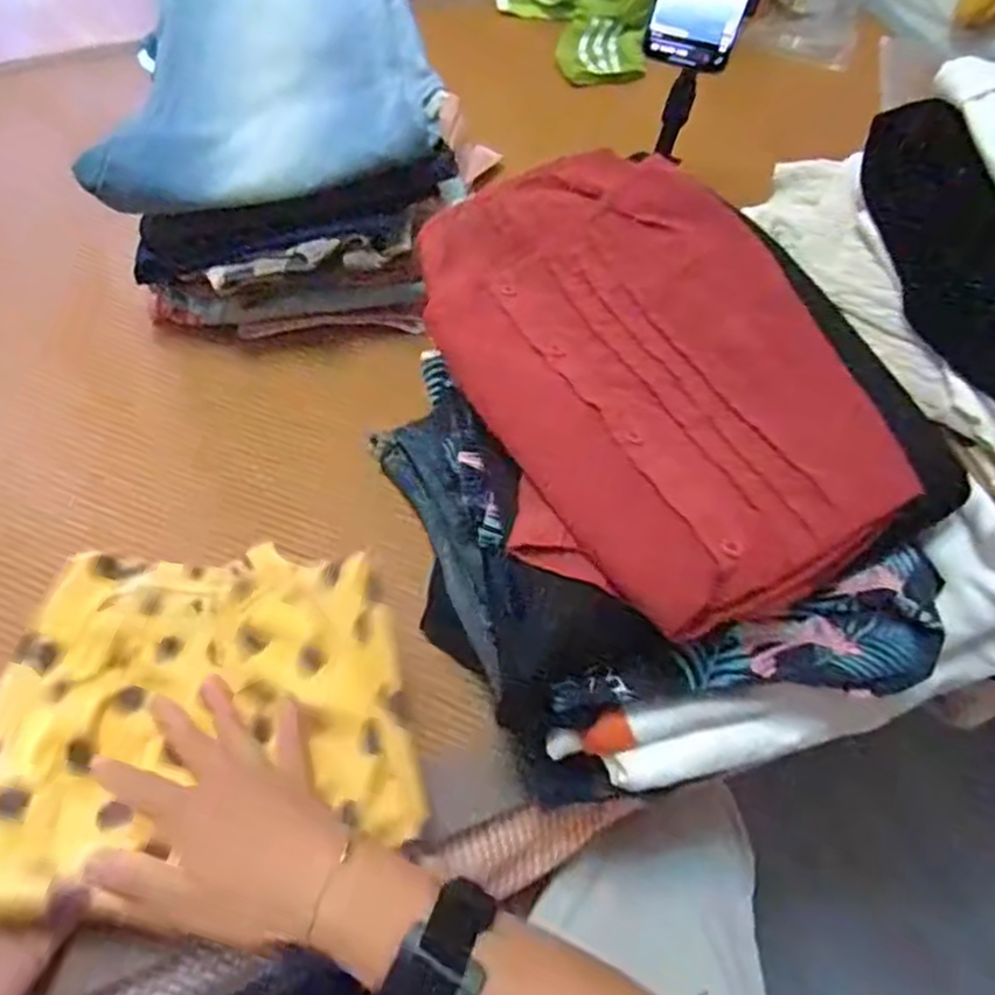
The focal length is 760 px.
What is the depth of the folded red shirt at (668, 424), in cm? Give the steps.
Opposite edges: (499, 181), (777, 612)
Physical span ≈ 29.9 cm
Apparent span = sqrt((777 - 499)^2 + (612 - 181)^2) = 513 px
Distance from the camera = focal length * physical span / apparent span = 760 * 29.9 / 513 = 44.3 cm
